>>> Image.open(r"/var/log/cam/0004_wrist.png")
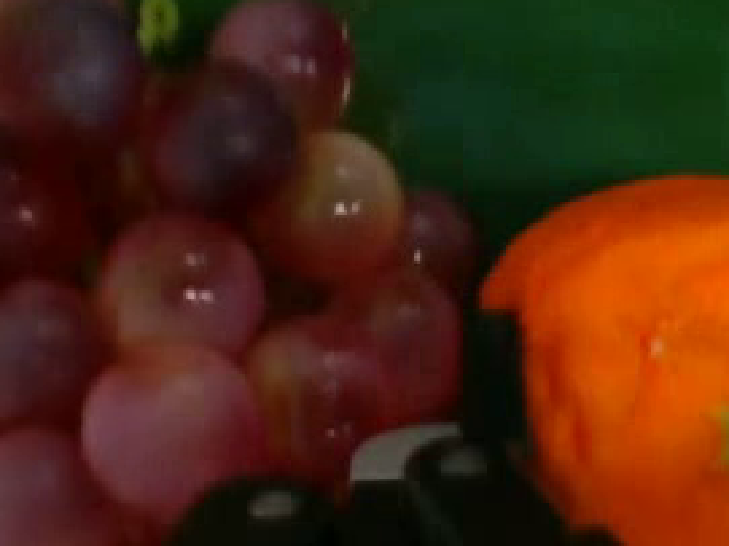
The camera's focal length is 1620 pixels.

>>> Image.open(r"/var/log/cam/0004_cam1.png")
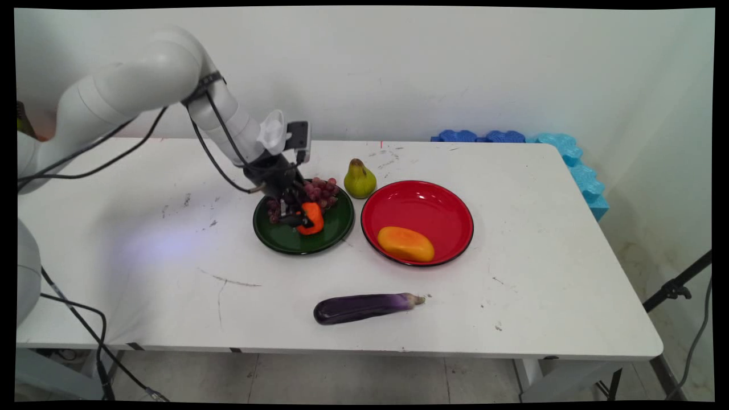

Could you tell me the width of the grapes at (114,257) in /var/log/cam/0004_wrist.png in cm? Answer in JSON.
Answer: {"value_cm": 2.0}
